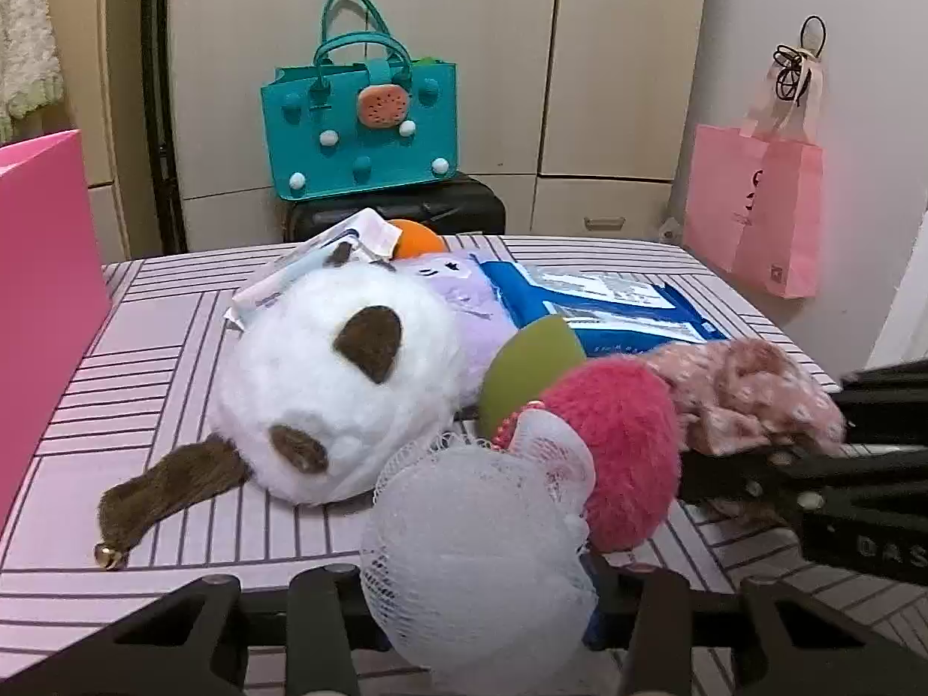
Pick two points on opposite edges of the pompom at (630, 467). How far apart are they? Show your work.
True size ≈ 5.5 cm
Endpoints: (592, 360), (653, 531)
Apparent size = √((653 - 592)² + (531 - 360)²) = 182 px
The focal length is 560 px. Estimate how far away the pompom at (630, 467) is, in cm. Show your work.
Depth = focal length · true size / apparent size = 560 · 5.5 / 182 = 16.9 cm
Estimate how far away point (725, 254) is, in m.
0.934
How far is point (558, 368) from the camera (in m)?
0.182
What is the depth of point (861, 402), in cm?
17.5
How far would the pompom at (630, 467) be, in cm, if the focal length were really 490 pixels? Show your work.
Depth = focal length · true size / apparent size = 490 · 5.5 / 182 = 14.8 cm
